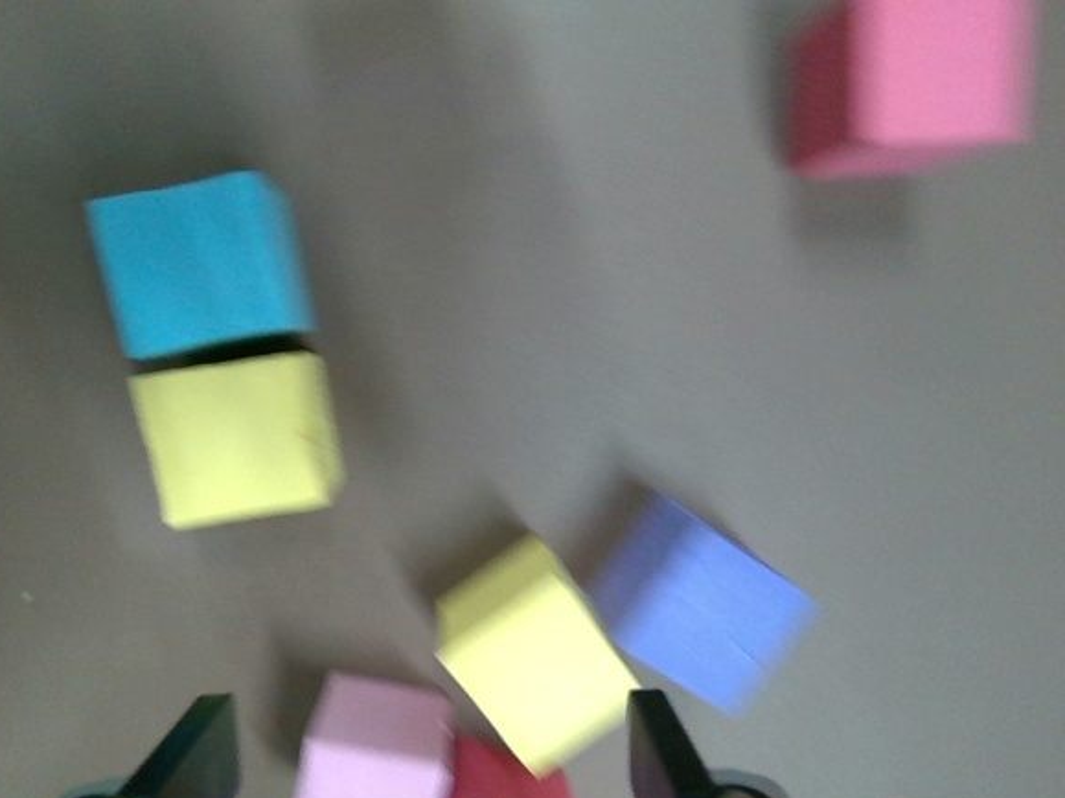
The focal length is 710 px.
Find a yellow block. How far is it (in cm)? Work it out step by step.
Location: (526, 651)
Opposite edges: (474, 576), (592, 740)
Size in pixels = √((592 - 474)² + (740 - 576)²) = 202 px
True size ≈ 9.0 cm
Distance from the camera = focal length × true size / size in pixels = 710 × 9.0 / 202 = 31.6 cm
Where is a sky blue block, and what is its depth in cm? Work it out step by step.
Location: (201, 256)
Opposite edges: (184, 184), (215, 343)
Size in pixels = √((215 - 184)² + (343 - 184)²) = 162 px
True size ≈ 5.9 cm
Distance from the camera = focal length × true size / size in pixels = 710 × 5.9 / 162 = 25.9 cm
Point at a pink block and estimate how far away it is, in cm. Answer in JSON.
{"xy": [907, 87], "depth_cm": 26.8}
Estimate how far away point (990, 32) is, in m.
0.267
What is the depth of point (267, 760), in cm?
35.5
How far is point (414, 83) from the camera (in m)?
0.314
